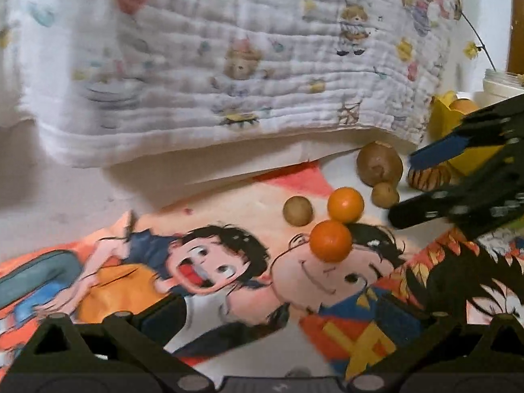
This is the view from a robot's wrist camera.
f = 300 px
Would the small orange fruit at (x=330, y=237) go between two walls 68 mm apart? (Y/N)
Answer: Y
